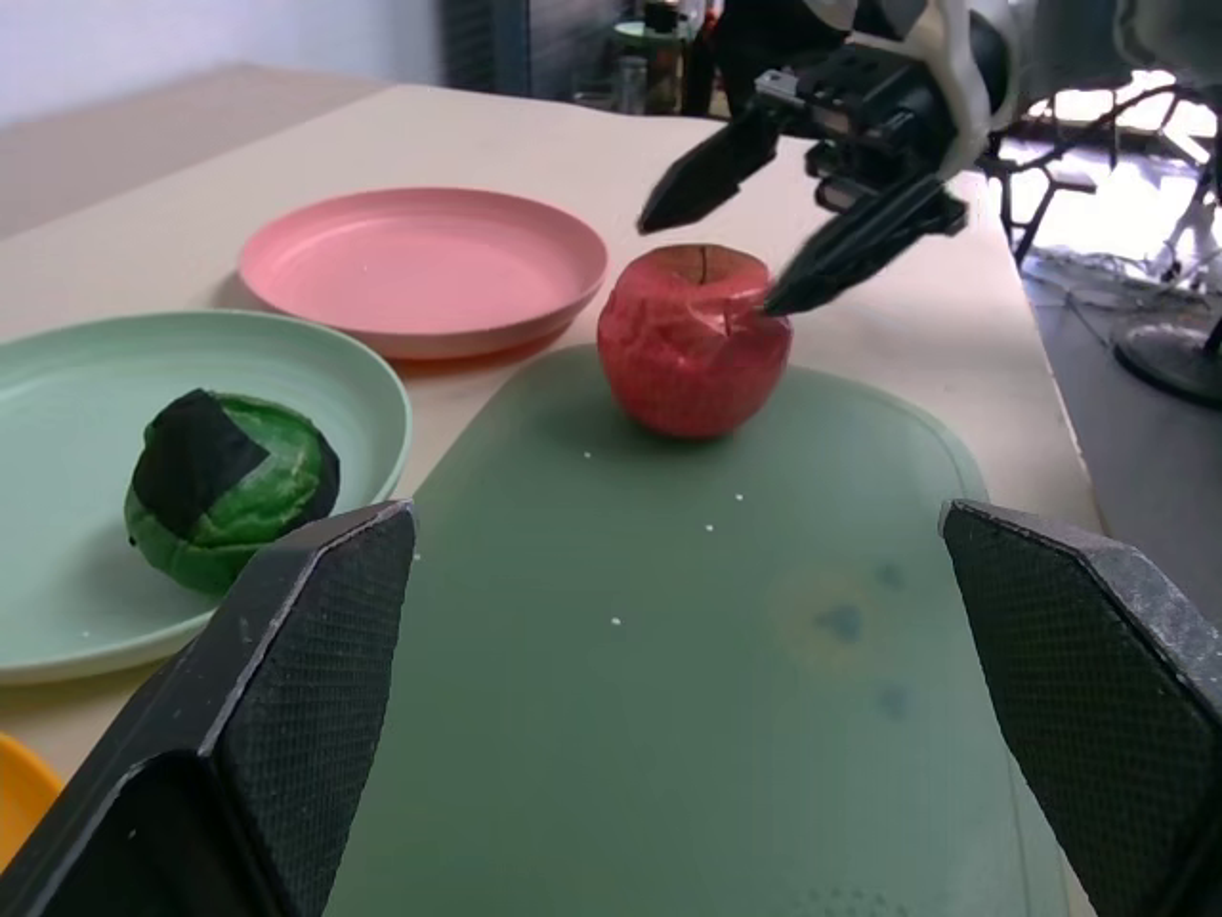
Hey, how wide's the pinkish-red apple at x=694, y=358? Answer: 7.3cm
How far off is the pinkish-red apple at x=694, y=358 from whoever took this picture? Answer: 27.4cm
